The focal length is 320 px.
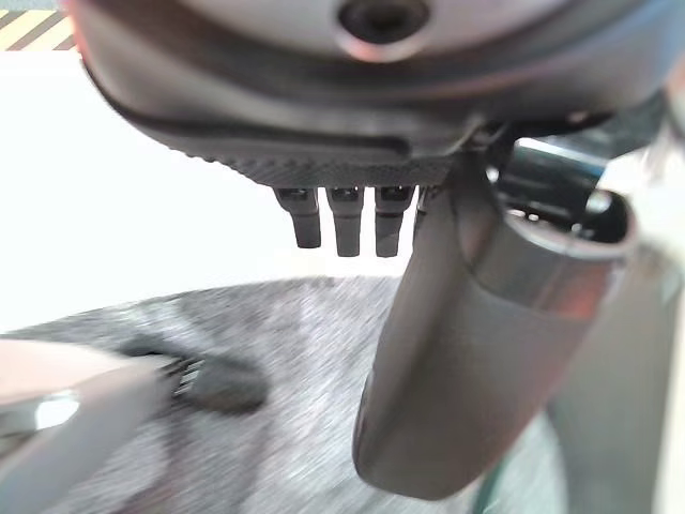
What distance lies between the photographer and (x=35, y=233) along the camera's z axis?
0.377 metres

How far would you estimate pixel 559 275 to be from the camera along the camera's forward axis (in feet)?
0.148

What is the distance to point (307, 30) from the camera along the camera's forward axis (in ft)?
0.136

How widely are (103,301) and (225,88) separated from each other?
44.9 centimetres

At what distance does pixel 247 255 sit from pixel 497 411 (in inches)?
17.59

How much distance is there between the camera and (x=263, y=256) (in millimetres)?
472

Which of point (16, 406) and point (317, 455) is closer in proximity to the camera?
point (16, 406)

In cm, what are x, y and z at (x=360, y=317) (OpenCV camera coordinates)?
(0.1, 7.4, 50.6)

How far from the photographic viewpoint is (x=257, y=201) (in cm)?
48.8

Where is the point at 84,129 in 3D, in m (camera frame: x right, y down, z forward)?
(-0.365, -0.187, 0.422)

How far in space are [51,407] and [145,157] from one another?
39.8cm

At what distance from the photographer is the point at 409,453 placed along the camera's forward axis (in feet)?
0.247

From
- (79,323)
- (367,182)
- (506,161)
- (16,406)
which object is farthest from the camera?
(79,323)

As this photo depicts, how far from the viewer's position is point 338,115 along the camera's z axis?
51mm

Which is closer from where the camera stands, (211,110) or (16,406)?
(211,110)

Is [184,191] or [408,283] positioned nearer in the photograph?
[408,283]

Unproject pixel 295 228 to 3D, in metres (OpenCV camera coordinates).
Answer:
(-0.031, -0.021, 0.158)

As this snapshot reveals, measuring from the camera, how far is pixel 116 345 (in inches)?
14.86

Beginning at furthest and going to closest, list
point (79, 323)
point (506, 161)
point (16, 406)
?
point (79, 323) > point (16, 406) > point (506, 161)

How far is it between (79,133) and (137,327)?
0.883 ft

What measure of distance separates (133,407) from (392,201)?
24.6 centimetres

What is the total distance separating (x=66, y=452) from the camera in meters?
0.162

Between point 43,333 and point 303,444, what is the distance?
0.331m
